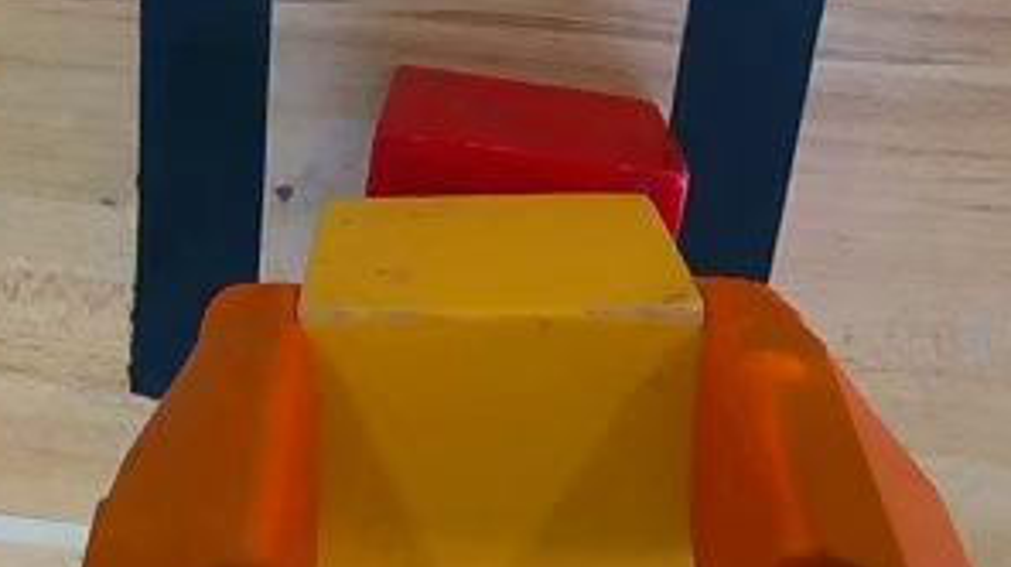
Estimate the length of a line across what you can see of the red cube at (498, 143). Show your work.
Actual size ≈ 4.0 cm
Opposite edges: (377, 128), (685, 167)
Apparent size = sqrt((685 - 377)^2 + (167 - 128)^2) = 310 px
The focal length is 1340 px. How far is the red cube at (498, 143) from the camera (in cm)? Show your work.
Distance from the camera = focal length * actual size / apparent size = 1340 * 4.0 / 310 = 17.3 cm
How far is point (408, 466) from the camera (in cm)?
14.0
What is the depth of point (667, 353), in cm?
13.5
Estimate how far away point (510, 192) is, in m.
0.168
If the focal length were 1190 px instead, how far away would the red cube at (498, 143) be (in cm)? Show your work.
Distance from the camera = focal length * actual size / apparent size = 1190 * 4.0 / 310 = 15.4 cm
